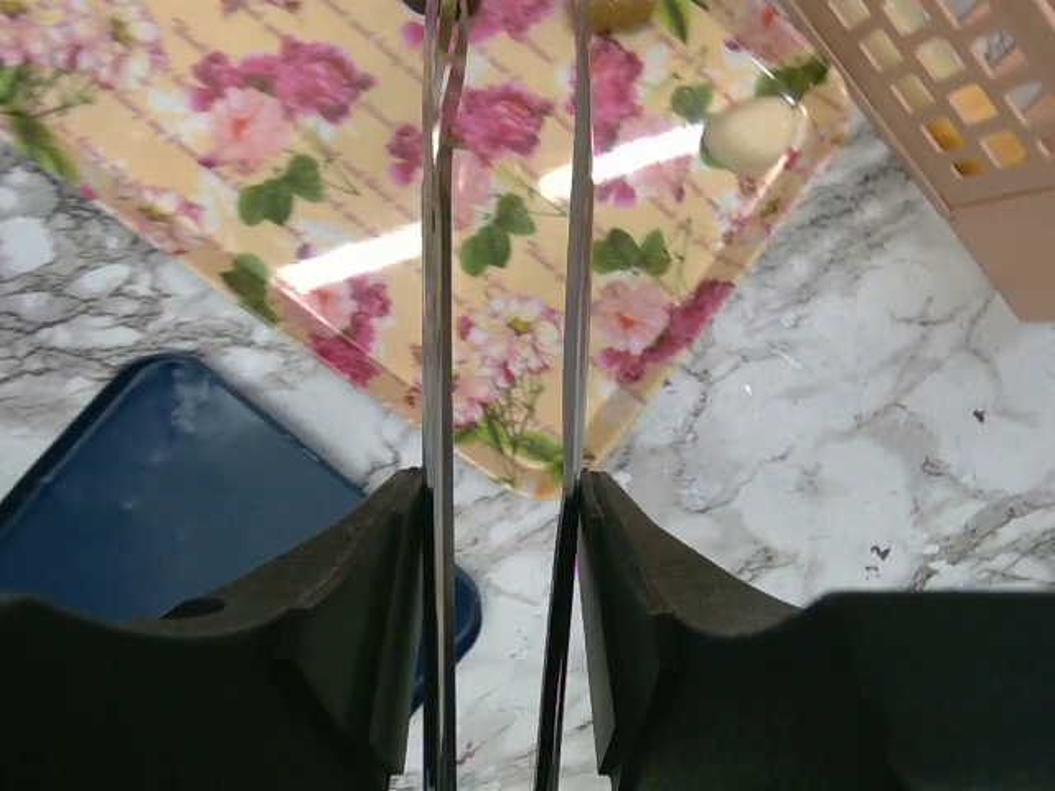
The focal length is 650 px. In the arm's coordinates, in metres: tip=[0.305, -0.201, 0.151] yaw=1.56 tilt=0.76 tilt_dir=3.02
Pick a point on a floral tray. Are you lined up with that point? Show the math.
Floral tray: pixel (248, 131)
Spot straight below the gripper: (486, 412)
Error right in the picture ≈ -0.091 m
Error up in the picture ≈ 0.112 m
Picture right, in the arm's axes = (cos(yaw), sin(yaw)) = (cos(1.56), sin(1.56)) = (0.011, 1.000)
Picture up, in the arm's axes = (-sin(yaw), cos(yaw)) = (-1.000, 0.011)
Move = error right × picture right + error up × picture up = -0.091 × (0.011, 1.000) + 0.112 × (-1.000, 0.011) = (-0.113, -0.090) m
Target = tip + move = (0.305, -0.201) + (-0.113, -0.090) = (0.192, -0.291) m
Length of the move = √((-0.113)² + (-0.090)²) = 0.144 m
Lined up (within 0.02 m)? 0.144 ≥ 0.02, so no
